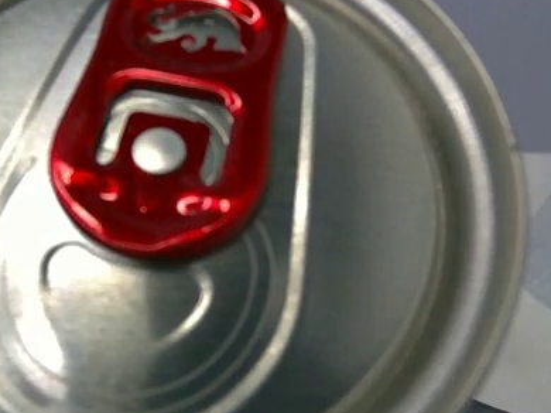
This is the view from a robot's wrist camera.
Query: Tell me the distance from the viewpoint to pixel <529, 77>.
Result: 54.8 centimeters
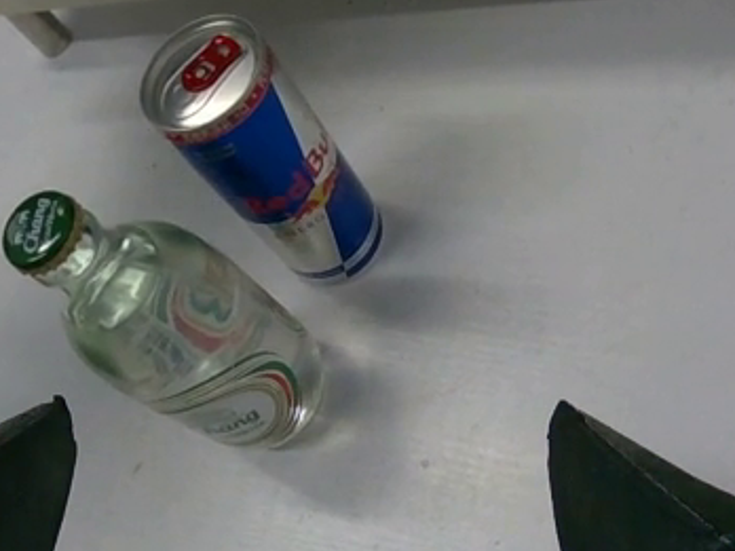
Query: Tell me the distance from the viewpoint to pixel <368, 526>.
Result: 34.7 centimeters
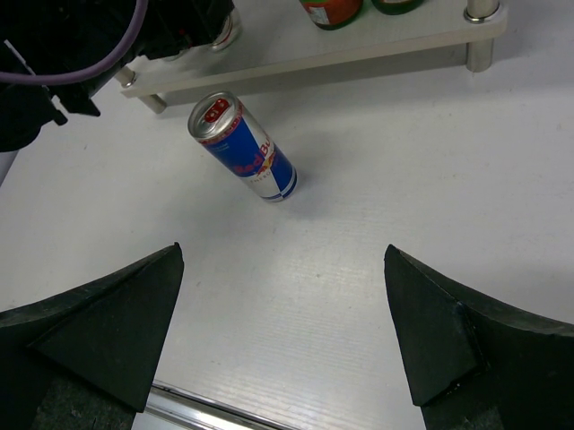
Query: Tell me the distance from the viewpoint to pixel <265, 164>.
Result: 34.6 centimeters
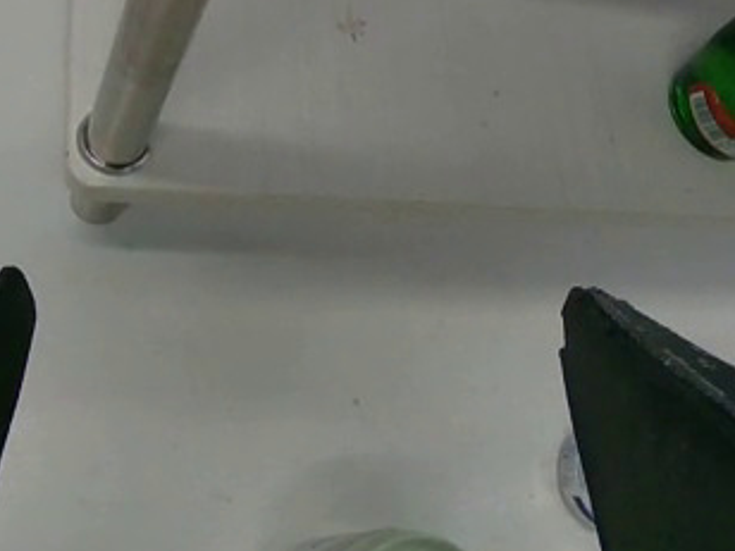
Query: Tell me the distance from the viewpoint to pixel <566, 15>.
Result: 48.7 centimeters
